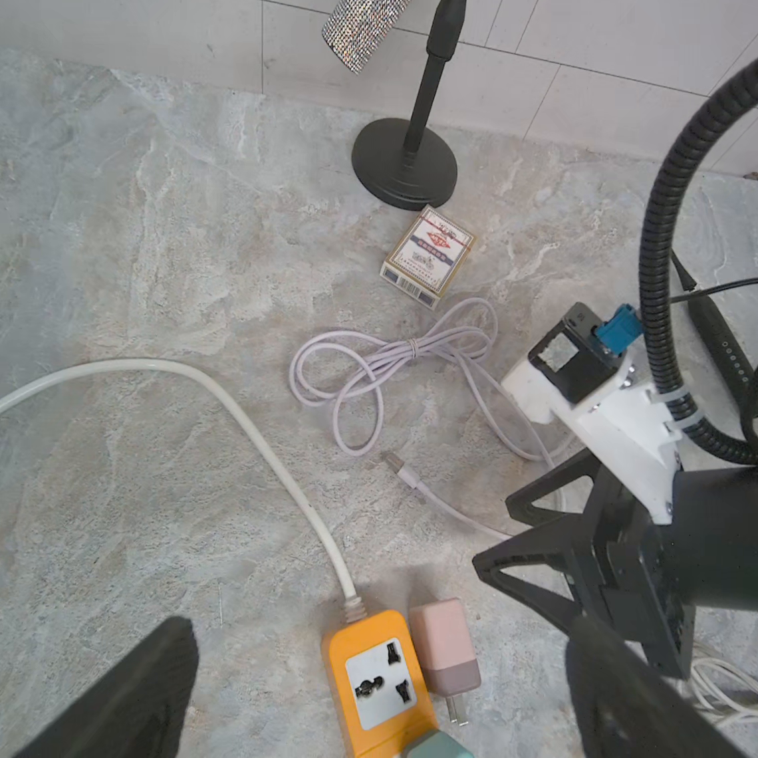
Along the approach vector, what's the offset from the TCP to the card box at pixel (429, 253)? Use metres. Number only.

0.346

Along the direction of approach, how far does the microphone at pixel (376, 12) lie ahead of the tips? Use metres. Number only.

0.331

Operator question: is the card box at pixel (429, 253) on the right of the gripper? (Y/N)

Y

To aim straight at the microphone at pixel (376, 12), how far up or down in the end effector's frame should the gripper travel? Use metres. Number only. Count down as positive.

-0.163

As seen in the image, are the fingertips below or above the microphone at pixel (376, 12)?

below

